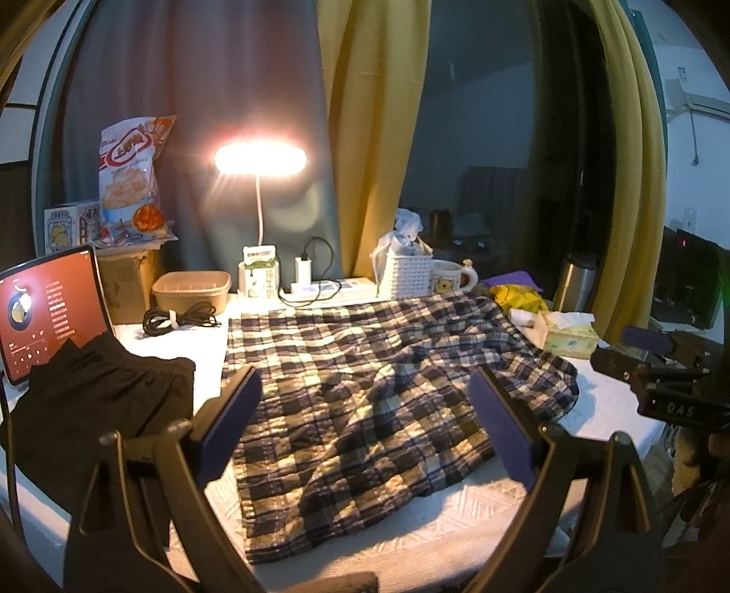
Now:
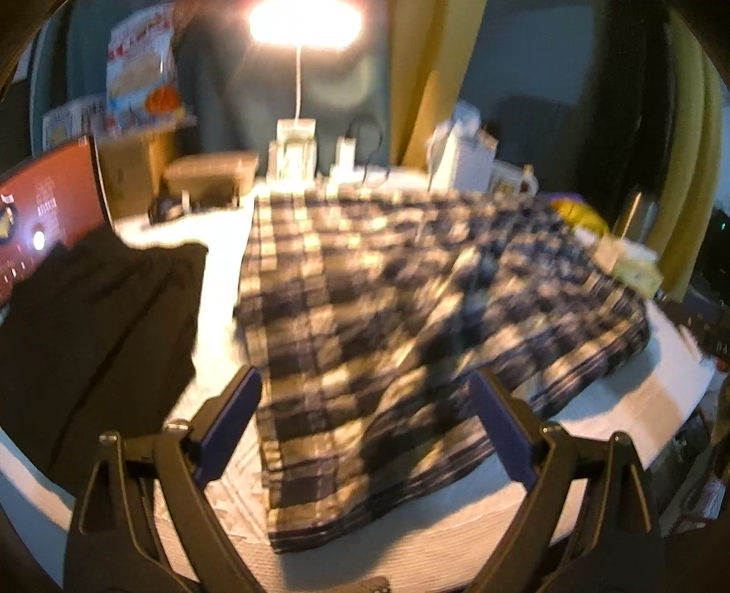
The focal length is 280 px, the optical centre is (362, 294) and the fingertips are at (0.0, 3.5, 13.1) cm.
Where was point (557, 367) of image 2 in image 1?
[463, 446]
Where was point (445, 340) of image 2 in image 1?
[358, 437]
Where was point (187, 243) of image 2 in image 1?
[179, 359]
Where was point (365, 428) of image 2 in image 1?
[303, 491]
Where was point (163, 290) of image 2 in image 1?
[165, 399]
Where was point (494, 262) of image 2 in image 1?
[415, 366]
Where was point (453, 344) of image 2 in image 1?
[365, 439]
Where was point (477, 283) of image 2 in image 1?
[393, 389]
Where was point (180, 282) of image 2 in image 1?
[178, 393]
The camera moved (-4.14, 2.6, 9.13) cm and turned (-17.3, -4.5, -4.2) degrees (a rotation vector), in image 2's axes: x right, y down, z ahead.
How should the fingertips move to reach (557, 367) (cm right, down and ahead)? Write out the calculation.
In image 1: (463, 446)
Lens distortion: too large to triangulate
Depth by eye ~ 17.0 cm
Right of the camera ~ 14.9 cm
Down from the camera ~ 5.6 cm
Offset = (right, down, depth) - fingertips = (14.9, 5.6, 17.0) - (0.0, 3.5, 13.1) = (14.9, 2.1, 3.9) cm
Is that point where the fingertips would close? no
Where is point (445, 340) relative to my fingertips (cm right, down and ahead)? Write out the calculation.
In image 1: (358, 437)
Lens distortion: too large to triangulate
Depth by eye ~ 16.9 cm
Right of the camera ~ 5.2 cm
Down from the camera ~ 2.9 cm
Offset = (right, down, depth) - fingertips = (5.2, 2.9, 16.9) - (0.0, 3.5, 13.1) = (5.2, -0.6, 3.8) cm
Is that point where the fingertips would close? no
